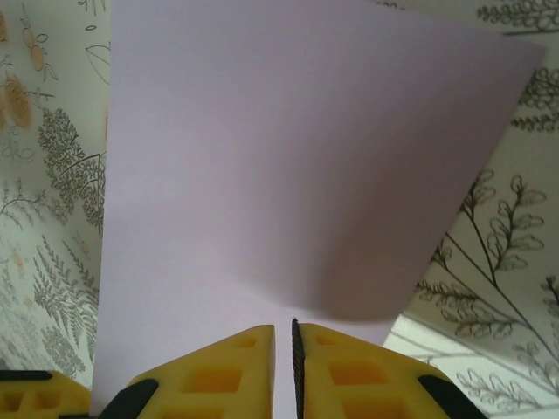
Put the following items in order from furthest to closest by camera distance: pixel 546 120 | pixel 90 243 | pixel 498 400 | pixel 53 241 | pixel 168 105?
1. pixel 53 241
2. pixel 90 243
3. pixel 168 105
4. pixel 498 400
5. pixel 546 120

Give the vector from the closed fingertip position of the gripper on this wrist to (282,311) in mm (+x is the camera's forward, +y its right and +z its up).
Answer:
(22, -1, 1)

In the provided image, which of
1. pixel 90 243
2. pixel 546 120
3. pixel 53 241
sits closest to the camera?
pixel 546 120

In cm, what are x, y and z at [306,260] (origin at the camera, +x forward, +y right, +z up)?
(10.5, 0.7, -1.6)

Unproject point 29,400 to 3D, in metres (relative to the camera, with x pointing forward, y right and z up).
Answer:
(0.141, -0.105, -0.079)

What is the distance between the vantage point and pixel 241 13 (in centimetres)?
9.5

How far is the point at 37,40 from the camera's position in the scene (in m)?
0.162

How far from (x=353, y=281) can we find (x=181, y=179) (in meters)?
0.069

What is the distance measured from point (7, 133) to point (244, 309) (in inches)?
7.98

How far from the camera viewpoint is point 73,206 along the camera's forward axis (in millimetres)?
192

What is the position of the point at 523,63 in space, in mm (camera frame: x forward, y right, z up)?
(66, 48, 29)

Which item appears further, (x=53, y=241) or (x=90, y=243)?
(x=53, y=241)

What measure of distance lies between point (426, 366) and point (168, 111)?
107 mm

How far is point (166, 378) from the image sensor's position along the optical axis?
6.3 cm

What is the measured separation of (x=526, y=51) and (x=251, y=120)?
2.68 inches

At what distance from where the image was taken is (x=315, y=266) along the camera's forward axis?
10.4cm

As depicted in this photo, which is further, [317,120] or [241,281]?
[241,281]

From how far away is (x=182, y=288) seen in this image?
13.3 cm

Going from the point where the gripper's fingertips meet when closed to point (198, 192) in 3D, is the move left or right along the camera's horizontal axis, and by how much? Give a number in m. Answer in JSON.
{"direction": "left", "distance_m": 0.030}

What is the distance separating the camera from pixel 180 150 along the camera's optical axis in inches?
4.69

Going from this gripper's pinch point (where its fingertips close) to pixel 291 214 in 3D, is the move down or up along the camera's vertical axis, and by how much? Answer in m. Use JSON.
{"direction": "up", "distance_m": 0.034}

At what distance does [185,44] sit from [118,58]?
3.2cm

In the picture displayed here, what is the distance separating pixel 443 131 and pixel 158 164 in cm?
9.5

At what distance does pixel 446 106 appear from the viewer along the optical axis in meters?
0.075

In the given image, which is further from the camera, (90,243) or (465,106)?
(90,243)

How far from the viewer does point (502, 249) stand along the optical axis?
0.078 m

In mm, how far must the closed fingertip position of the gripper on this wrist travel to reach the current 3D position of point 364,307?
26
